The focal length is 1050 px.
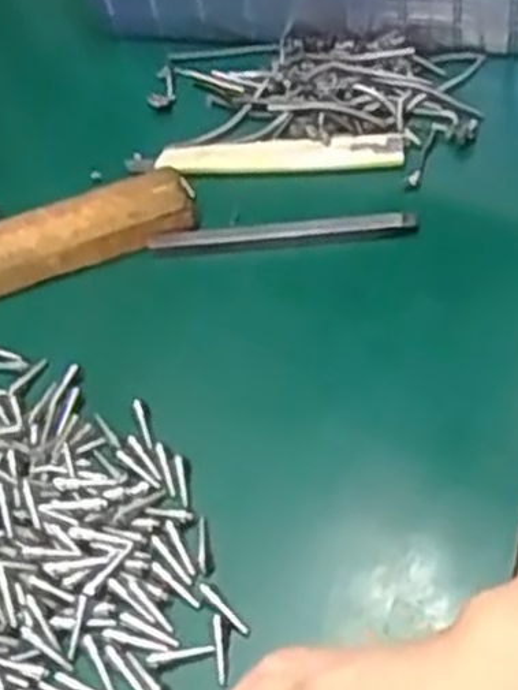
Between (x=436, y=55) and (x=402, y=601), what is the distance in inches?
11.82

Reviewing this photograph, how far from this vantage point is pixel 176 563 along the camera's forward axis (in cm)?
39.8

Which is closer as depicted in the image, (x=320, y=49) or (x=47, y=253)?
(x=47, y=253)

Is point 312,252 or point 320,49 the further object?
point 320,49

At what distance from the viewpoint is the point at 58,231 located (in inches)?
19.35

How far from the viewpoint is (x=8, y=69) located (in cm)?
72.7

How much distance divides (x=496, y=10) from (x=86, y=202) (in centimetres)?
22.5

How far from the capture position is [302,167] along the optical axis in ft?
1.695

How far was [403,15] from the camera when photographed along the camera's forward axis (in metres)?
0.542

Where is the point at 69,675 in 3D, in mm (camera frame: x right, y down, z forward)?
(-68, 118, 376)

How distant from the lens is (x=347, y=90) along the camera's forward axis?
0.537 metres

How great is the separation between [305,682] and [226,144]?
0.298 m

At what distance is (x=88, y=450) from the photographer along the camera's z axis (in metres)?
0.434

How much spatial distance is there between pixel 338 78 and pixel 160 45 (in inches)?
4.49

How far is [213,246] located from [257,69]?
5.01 inches

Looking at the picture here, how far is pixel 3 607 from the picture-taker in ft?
1.277

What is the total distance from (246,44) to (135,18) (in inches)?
2.48

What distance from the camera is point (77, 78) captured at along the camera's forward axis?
73.7cm

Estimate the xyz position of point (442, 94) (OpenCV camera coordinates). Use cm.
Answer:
(9.2, -12.5, 52.9)

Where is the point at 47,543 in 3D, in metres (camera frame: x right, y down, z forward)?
(-0.081, 0.076, 0.404)
